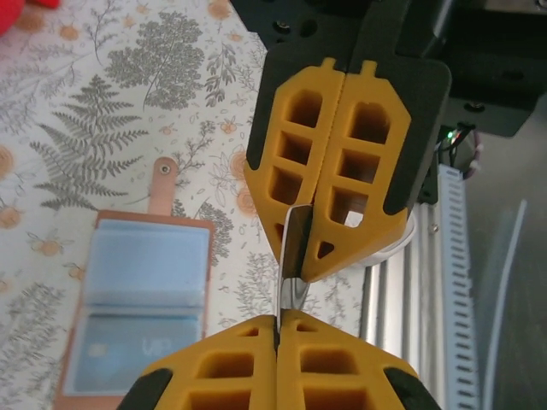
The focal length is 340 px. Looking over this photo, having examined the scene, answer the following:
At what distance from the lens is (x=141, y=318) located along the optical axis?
271mm

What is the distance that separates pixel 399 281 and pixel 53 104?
0.40 metres

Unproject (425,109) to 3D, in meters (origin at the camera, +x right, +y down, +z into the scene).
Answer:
(0.039, -0.024, 0.084)

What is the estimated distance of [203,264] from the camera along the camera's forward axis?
0.30 meters

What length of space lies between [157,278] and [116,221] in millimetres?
62

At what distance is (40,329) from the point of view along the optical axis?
0.844 feet

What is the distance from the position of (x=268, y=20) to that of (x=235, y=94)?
295 mm

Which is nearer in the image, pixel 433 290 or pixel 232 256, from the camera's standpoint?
pixel 232 256

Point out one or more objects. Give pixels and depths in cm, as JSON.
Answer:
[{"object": "card holder", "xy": [137, 307], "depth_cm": 27.2}, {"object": "thin credit card", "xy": [292, 248], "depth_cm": 9.6}]

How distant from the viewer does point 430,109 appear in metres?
0.08

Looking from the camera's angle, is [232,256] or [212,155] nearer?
[232,256]

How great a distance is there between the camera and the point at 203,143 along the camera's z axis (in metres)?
0.36

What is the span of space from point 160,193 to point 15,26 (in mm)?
246

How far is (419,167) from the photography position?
0.282 feet

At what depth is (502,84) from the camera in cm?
10.8

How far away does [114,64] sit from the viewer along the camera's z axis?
1.221 ft

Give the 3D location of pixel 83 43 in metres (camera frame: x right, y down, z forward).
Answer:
(-0.208, -0.180, 0.372)

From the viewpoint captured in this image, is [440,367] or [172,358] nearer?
[172,358]
